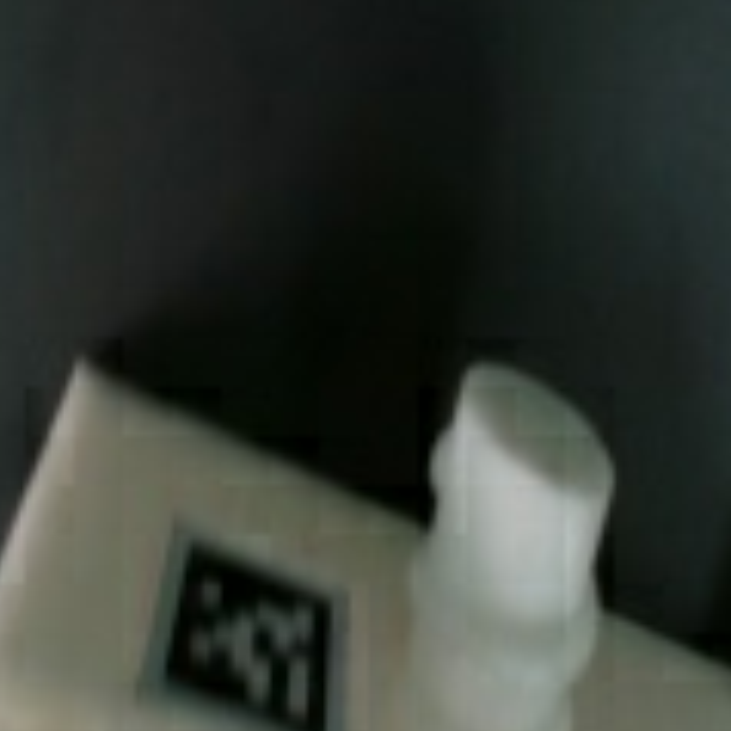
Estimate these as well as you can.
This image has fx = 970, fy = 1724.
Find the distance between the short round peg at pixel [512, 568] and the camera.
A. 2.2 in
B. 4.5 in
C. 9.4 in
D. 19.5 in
B
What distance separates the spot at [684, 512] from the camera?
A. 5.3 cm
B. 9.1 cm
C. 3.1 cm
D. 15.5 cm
D
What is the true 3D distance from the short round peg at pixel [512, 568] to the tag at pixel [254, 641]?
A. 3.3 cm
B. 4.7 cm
A
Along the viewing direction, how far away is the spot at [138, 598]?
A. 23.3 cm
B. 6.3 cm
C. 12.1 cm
C
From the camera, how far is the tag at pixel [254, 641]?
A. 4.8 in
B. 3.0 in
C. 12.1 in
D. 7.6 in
A
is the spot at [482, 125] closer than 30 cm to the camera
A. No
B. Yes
B
